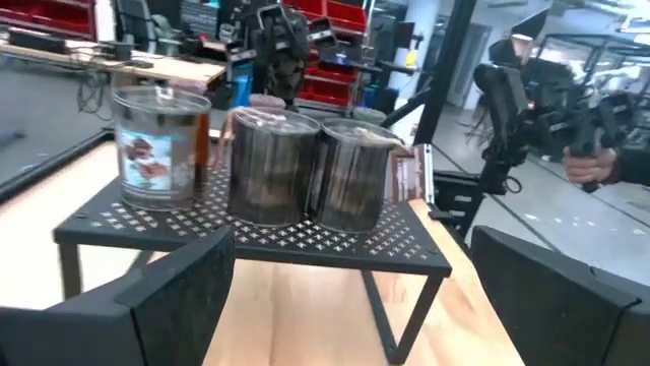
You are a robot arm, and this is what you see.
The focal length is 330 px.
By my estimate, the surface at x=423, y=16 is 14.7 feet from the camera.
Of the surface at x=112, y=47 and the surface at x=459, y=31, the camera is farther from the surface at x=112, y=47.
The 3D distance between the surface at x=597, y=241 and the surface at x=629, y=202 comes to 6.1 feet.
Looking at the surface at x=542, y=237 and the surface at x=629, y=202, what sits nearer the lens is the surface at x=542, y=237.
The camera is separated from the surface at x=597, y=241 by 9.4 feet.
